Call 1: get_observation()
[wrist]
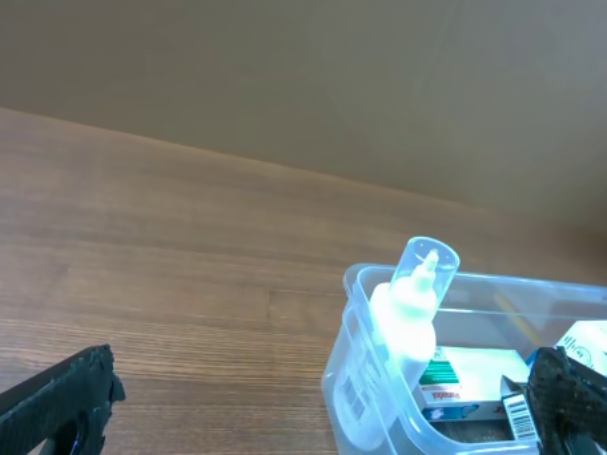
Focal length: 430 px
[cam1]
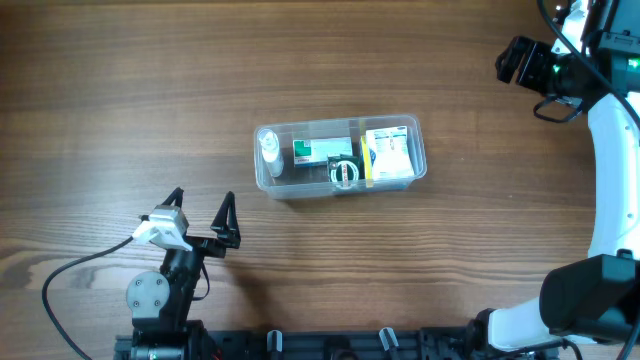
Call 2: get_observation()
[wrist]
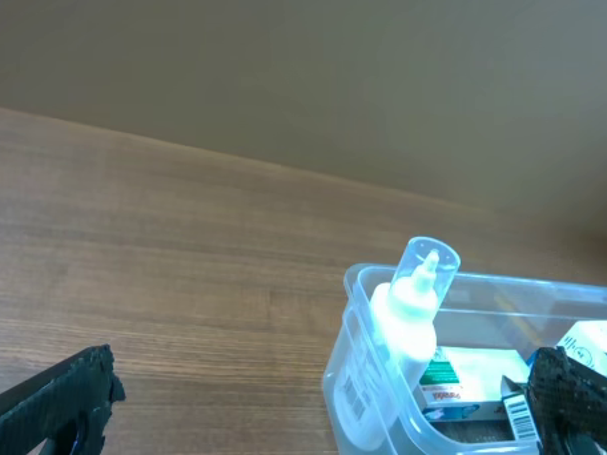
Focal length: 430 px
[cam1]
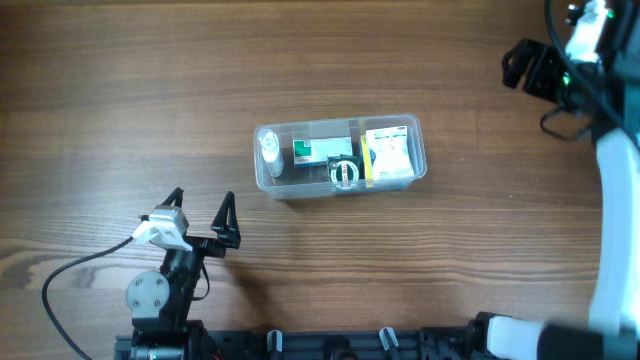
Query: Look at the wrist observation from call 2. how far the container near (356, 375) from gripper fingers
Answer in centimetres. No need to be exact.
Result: 18cm
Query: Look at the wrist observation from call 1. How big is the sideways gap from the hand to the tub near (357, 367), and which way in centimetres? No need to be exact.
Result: 2cm to the right
